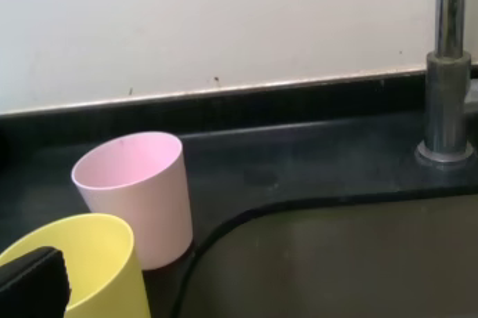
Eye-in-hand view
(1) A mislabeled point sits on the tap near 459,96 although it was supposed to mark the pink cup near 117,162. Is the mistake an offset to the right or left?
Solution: right
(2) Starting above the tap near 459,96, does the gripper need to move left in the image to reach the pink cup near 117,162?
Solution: yes
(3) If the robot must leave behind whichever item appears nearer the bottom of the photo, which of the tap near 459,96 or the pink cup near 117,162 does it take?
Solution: the tap
